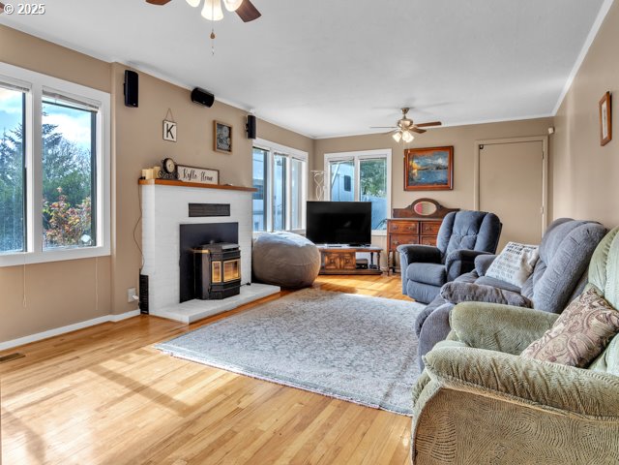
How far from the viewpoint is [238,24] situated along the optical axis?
2861 mm

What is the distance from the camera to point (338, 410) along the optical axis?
2045 mm

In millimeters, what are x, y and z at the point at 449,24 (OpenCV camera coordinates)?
(1047, -1554, 2842)

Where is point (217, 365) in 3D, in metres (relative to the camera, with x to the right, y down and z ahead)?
(-0.63, 0.91, 2.58)

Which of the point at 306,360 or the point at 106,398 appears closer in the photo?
the point at 106,398

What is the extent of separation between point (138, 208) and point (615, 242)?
373 cm

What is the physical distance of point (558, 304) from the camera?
180 centimetres

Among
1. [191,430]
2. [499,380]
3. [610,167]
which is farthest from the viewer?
[610,167]

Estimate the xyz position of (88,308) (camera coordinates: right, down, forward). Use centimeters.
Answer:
(-200, 69, 344)

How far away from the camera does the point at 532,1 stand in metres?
2.54

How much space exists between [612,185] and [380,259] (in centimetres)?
440

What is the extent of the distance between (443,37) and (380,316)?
2.54 meters

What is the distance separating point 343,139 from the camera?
7047mm

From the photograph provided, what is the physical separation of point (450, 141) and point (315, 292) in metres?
3.37

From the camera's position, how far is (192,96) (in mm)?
4301

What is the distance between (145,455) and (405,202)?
5.64 meters

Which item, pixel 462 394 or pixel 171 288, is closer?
pixel 462 394

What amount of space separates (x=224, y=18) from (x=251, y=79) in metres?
1.30

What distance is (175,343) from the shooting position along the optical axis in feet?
9.84

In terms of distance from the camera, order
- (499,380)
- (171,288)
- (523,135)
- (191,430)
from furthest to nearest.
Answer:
(523,135)
(171,288)
(191,430)
(499,380)

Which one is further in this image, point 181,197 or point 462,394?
point 181,197

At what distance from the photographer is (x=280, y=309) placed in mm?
4016

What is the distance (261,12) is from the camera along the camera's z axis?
8.73 ft
